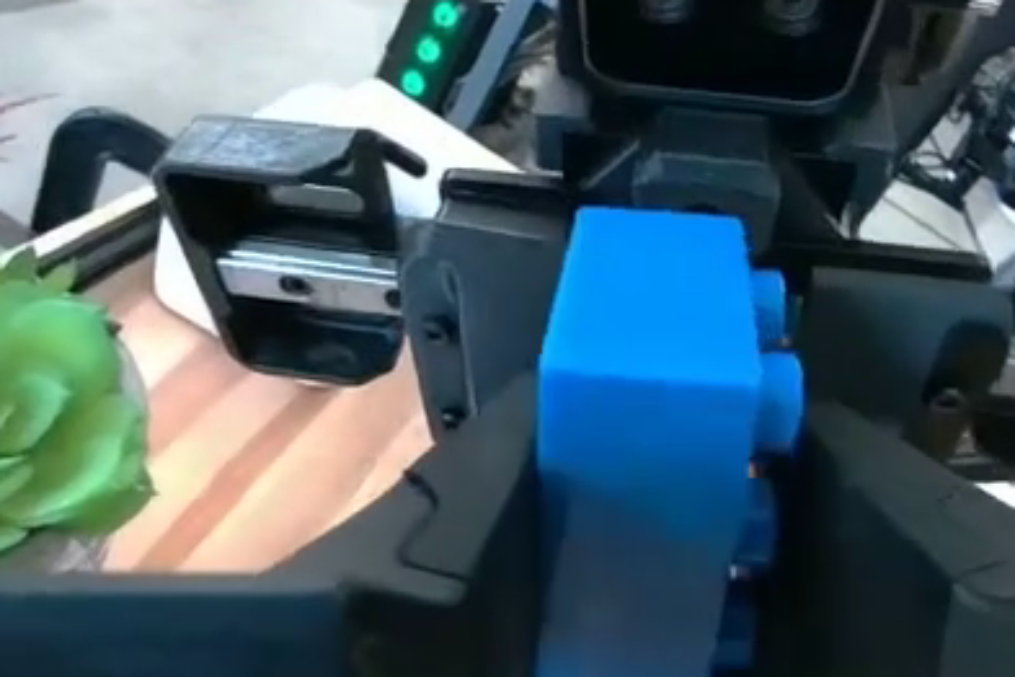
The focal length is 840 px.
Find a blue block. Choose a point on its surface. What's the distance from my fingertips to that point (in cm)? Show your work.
Where the fingertips would meet: at (666, 415), depth ≈ 11.0 cm
Blue block: at (646, 404), depth ≈ 7.7 cm
Ahead = object depth − fingertip depth = 7.7 − 11.0 = -3.3 cm
Right of the fingertips ≈ -0.5 cm
Down from the fingertips ≈ -0.7 cm
Straight-line distance = √(ahead² + right² + down²) = √((-3.3)² + (-0.5)² + (-0.7)²) = 3.4 cm
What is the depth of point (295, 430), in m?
0.455
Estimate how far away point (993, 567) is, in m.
0.060
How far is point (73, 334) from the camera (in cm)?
23.5
